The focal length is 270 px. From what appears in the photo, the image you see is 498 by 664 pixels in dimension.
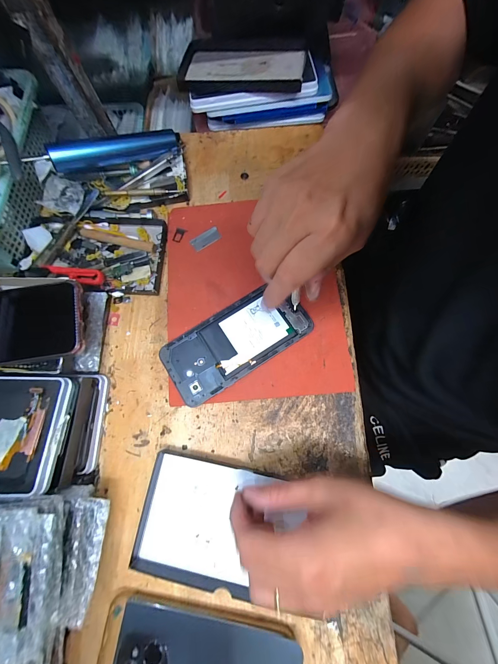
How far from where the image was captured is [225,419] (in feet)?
0.956

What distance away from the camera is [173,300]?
32.7cm

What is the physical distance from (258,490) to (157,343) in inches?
7.46

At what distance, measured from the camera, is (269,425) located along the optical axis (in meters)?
0.288

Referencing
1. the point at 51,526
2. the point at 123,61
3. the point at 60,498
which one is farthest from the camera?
the point at 123,61

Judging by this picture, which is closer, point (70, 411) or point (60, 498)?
point (60, 498)

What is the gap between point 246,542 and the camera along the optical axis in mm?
185

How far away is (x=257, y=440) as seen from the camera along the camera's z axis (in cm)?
28.5

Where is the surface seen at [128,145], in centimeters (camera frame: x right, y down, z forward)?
(-14.9, -23.0, 33.1)

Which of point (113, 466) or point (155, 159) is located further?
point (155, 159)

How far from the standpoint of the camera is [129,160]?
34.7 cm

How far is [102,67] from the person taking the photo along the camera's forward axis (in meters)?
0.534

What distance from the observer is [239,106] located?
379 millimetres

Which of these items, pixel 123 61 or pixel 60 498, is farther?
pixel 123 61

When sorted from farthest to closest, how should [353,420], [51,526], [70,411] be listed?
[353,420], [70,411], [51,526]

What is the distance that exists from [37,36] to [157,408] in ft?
1.264

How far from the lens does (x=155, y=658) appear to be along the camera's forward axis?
23.5 centimetres

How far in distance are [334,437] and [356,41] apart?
0.612 m

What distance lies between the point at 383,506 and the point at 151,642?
24.3 centimetres

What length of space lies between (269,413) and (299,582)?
0.464 ft

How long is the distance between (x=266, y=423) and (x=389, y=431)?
213 mm

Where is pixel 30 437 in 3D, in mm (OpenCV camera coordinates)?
(-192, 93, 237)

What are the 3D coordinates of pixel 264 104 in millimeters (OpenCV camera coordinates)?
(22, -320, 378)
